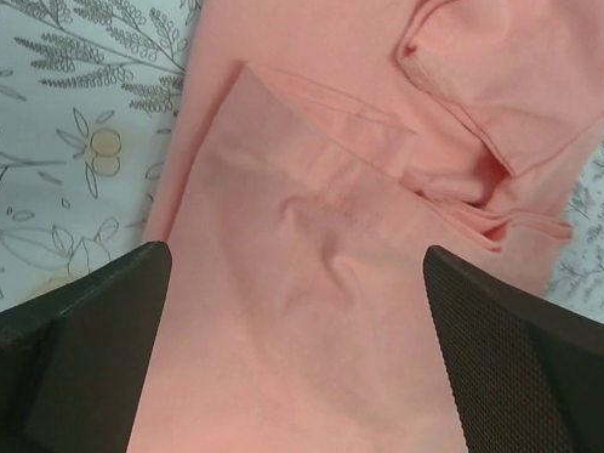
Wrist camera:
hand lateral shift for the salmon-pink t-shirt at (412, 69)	2.0 inches right
